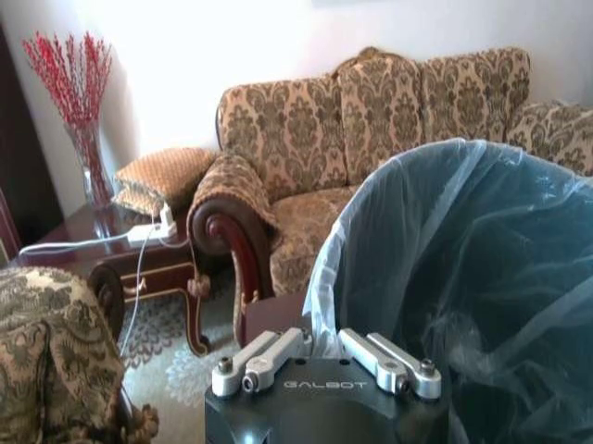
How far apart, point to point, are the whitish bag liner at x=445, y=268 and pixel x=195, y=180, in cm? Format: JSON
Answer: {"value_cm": 155}
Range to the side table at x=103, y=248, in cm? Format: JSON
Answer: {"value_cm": 140}
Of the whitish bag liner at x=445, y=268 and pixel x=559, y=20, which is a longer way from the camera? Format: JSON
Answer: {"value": "pixel x=559, y=20"}
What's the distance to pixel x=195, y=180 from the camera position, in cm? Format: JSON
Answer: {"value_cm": 166}
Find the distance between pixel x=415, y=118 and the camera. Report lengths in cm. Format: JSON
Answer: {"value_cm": 191}
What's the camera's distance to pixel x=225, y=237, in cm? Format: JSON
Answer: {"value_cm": 130}
